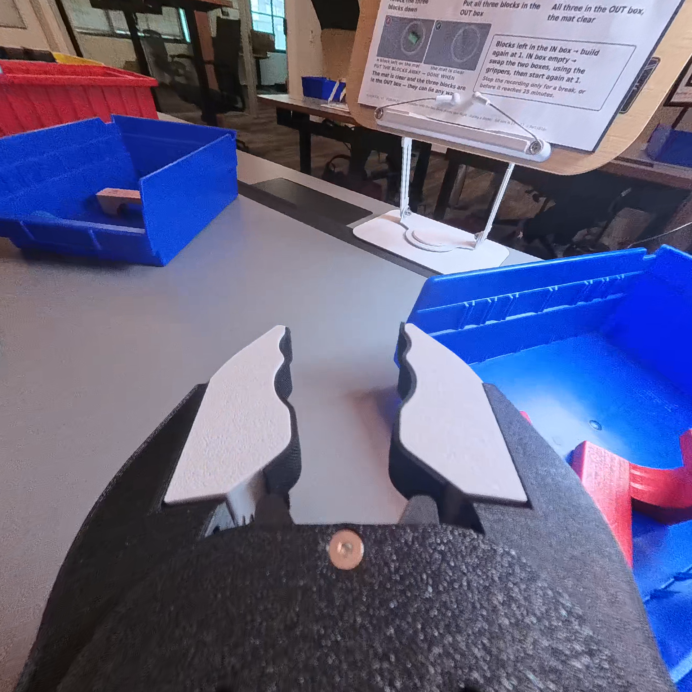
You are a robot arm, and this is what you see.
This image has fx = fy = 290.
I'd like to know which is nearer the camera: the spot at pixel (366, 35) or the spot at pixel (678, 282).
Looks like the spot at pixel (678, 282).

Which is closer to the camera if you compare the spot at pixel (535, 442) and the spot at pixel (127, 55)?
The spot at pixel (535, 442) is in front.

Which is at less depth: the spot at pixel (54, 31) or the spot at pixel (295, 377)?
The spot at pixel (295, 377) is nearer the lens.

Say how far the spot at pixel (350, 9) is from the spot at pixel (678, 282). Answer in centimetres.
~204.2 cm

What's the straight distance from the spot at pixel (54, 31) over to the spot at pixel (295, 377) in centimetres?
Best guess: 710.2 cm.

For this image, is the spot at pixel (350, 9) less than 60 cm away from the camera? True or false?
false

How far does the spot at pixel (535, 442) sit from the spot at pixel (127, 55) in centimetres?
It comes to 680.8 cm.

